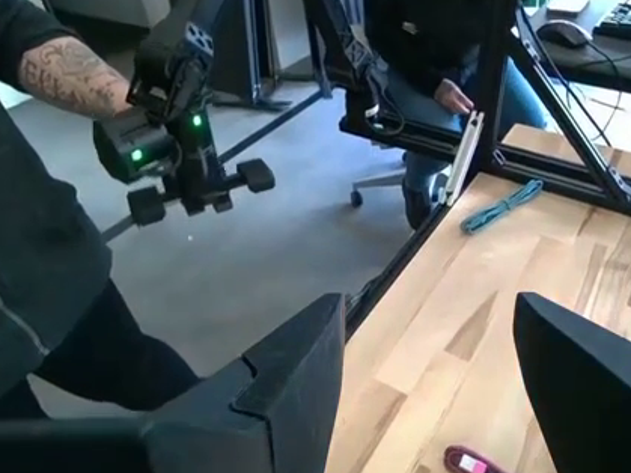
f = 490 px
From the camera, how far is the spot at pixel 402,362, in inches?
21.3 in

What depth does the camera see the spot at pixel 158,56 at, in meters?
0.490 m

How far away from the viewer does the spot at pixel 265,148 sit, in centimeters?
248.2 cm

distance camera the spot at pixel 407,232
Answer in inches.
74.9 in

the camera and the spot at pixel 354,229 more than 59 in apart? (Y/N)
Y

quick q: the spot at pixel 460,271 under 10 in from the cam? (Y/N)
N

